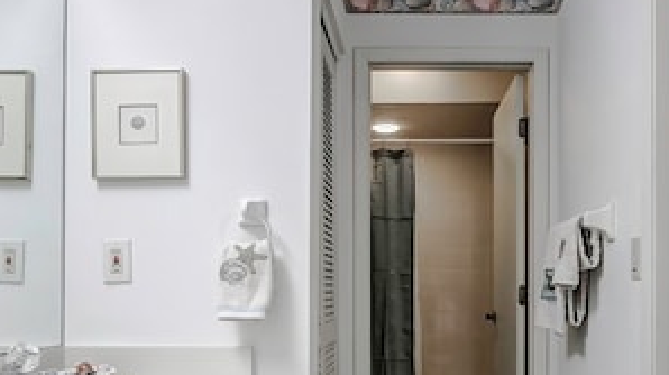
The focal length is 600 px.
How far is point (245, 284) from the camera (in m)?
1.66
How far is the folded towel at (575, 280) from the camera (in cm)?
198.2
